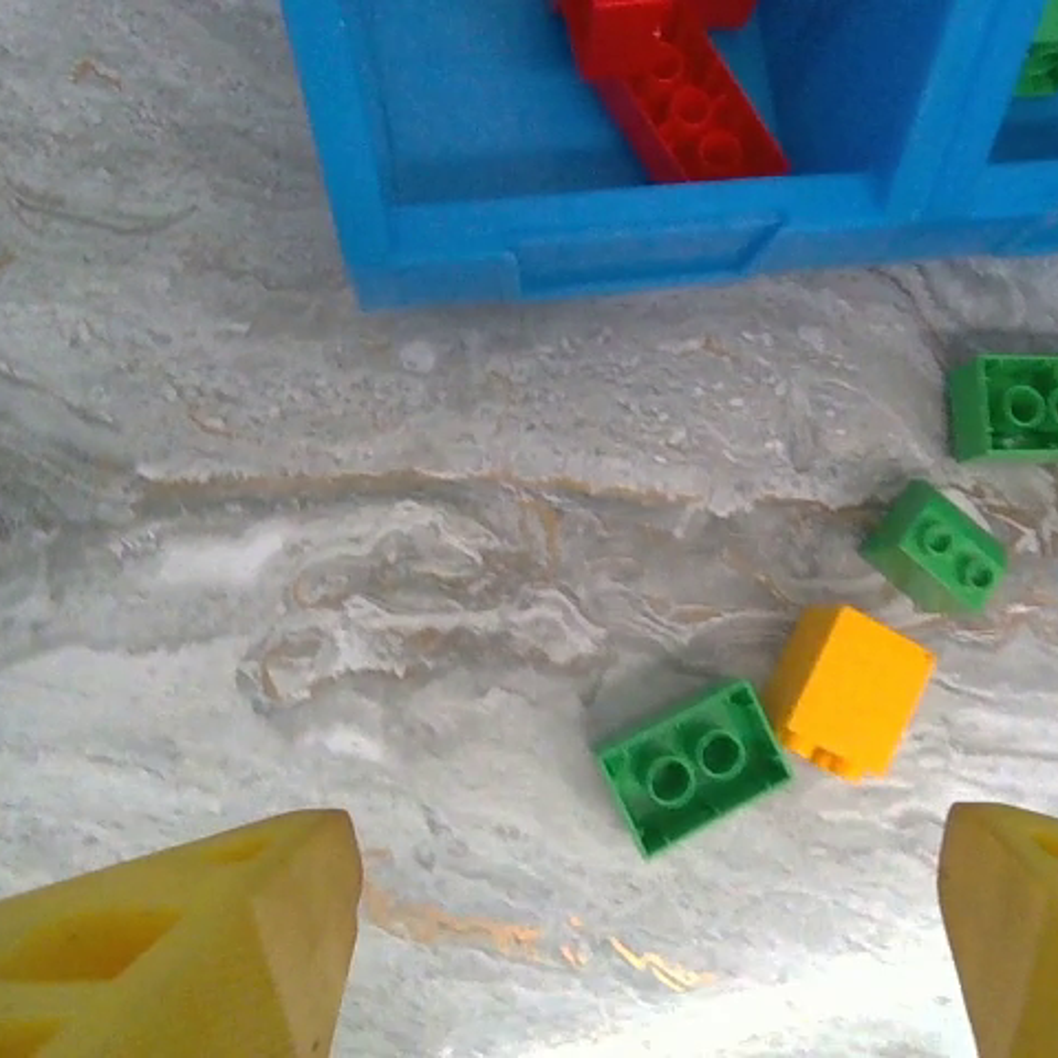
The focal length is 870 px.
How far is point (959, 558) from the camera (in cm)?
25.3
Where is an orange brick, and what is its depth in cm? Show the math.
Position in the image: (854, 688)
Opposite edges: (810, 761), (879, 623)
Apparent size = √((879 - 810)² + (761 - 623)²) = 154 px
Physical size ≈ 4.5 cm
Distance = focal length × physical size / apparent size = 870 × 4.5 / 154 = 25.4 cm
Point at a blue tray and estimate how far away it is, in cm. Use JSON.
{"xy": [646, 232], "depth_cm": 22.1}
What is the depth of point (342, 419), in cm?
25.6
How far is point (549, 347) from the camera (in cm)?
26.9
